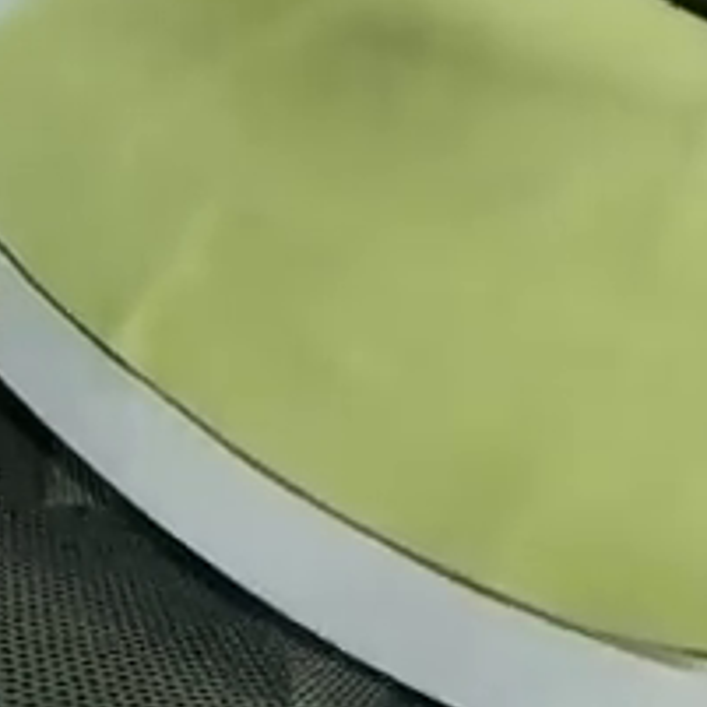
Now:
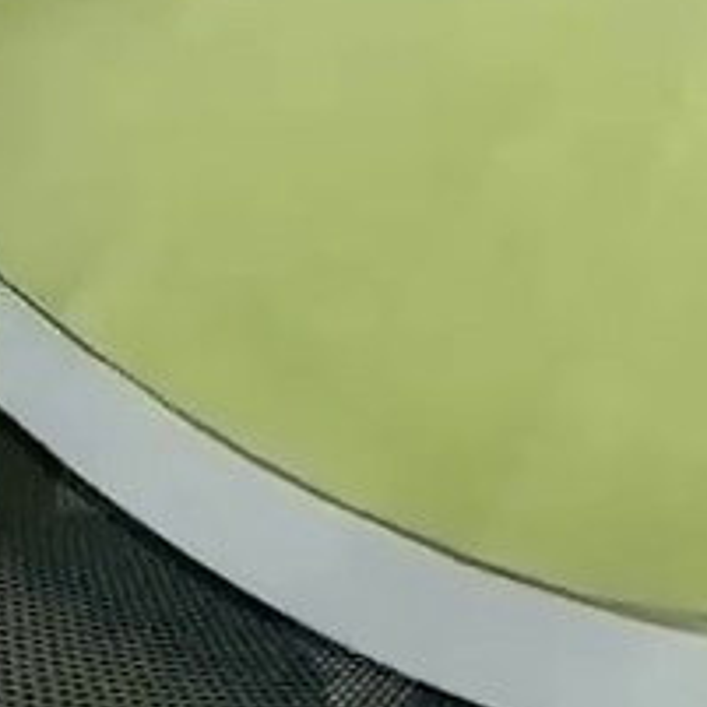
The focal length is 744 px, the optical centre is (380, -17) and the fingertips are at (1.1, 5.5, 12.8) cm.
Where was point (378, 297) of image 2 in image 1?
[407, 342]
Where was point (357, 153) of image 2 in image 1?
[392, 202]
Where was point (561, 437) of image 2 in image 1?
[566, 482]
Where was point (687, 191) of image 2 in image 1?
[694, 265]
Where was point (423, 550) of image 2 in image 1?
[438, 577]
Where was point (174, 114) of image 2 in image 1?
[219, 148]
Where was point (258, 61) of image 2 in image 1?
[303, 105]
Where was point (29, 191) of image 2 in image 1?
[76, 211]
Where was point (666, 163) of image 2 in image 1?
[677, 237]
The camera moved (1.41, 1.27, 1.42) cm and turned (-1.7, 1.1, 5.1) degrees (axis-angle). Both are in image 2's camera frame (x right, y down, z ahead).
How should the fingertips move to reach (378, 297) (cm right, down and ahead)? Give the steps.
Match in image 1: (407, 342)
Lens distortion: too large to triangulate
Depth by eye ≈ 18.8 cm
Right of the camera ≈ -0.1 cm
Down from the camera ≈ 8.5 cm
Offset = (right, down, depth) - fingertips = (-0.1, 8.5, 18.8) - (1.1, 5.5, 12.8) = (-1.2, 3.0, 6.0) cm
Between the fingers? no
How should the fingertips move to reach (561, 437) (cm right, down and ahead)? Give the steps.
Match in image 1: (566, 482)
Lens distortion: too large to triangulate
Depth by eye ≈ 15.2 cm
Right of the camera ≈ 4.4 cm
Down from the camera ≈ 11.0 cm
Offset = (right, down, depth) - fingertips = (4.4, 11.0, 15.2) - (1.1, 5.5, 12.8) = (3.3, 5.5, 2.4) cm
Between the fingers? no
